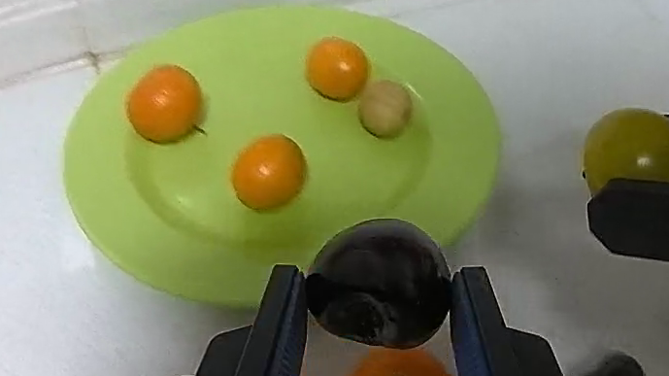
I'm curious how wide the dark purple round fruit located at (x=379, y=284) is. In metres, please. 0.029 m
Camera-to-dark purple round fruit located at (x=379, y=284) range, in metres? 0.112 m
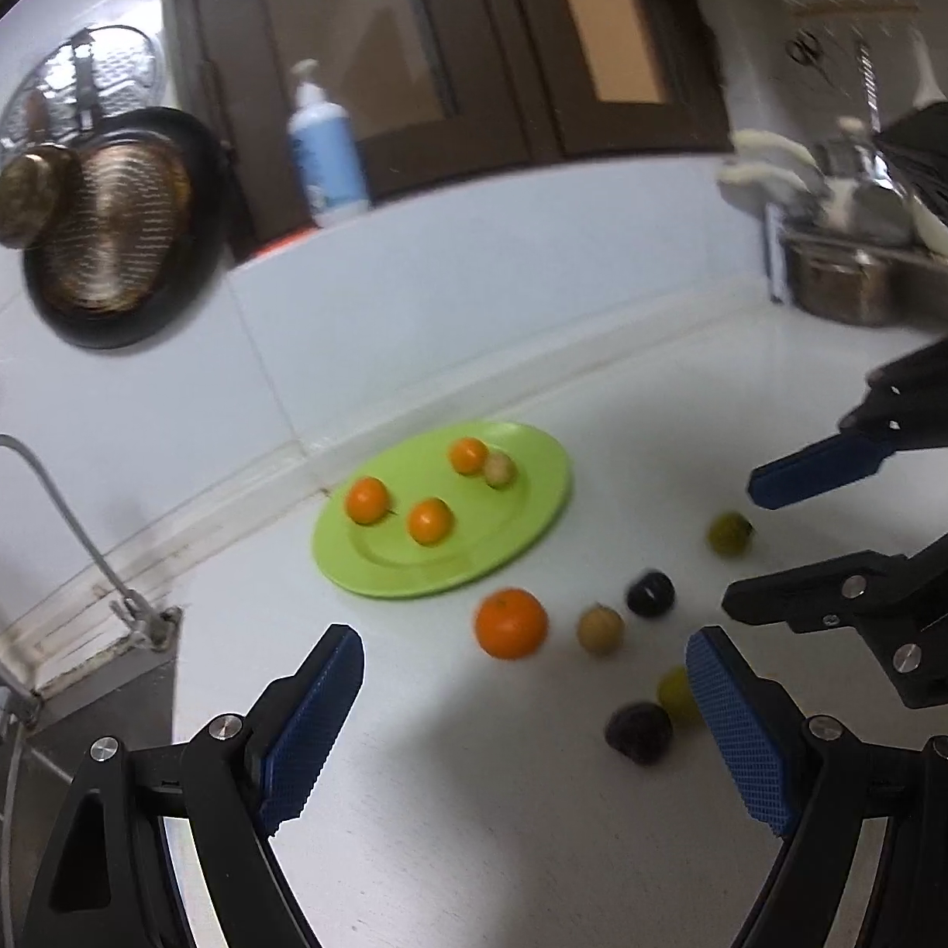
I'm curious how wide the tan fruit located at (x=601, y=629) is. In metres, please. 0.025 m
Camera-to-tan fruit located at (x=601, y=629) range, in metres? 0.236 m
